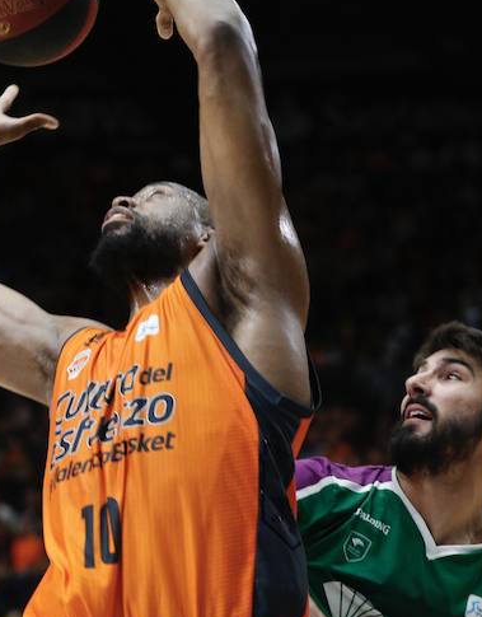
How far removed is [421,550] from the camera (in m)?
3.74

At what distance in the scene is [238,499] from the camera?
297 cm

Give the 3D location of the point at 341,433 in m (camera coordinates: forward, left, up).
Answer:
(15.79, -1.03, -1.28)

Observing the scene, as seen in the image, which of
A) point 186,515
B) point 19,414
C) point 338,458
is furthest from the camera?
point 19,414

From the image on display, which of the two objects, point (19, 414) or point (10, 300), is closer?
point (10, 300)

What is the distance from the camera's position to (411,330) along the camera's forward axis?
17826 mm

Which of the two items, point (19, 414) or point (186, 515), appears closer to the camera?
point (186, 515)

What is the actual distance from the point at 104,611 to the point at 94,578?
0.07m

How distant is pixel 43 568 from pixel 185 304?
11565 millimetres

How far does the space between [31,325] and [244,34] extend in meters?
0.83

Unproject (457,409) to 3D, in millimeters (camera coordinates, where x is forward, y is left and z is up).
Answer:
(3825, -539, -250)

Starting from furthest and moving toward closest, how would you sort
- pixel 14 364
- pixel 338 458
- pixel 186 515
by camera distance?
pixel 338 458
pixel 14 364
pixel 186 515

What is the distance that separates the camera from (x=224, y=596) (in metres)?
2.93

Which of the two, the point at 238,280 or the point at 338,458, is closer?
the point at 238,280

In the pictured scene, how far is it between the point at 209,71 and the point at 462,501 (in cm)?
135

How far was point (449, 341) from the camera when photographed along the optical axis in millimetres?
3959

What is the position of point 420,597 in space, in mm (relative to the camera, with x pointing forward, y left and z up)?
(3670, -430, -693)

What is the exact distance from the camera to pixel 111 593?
2.96 metres

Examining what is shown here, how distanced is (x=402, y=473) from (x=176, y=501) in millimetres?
1045

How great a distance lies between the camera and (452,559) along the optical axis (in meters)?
3.73

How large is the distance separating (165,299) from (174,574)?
22.9 inches

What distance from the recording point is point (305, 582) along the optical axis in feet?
9.96

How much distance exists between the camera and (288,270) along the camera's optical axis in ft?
10.0
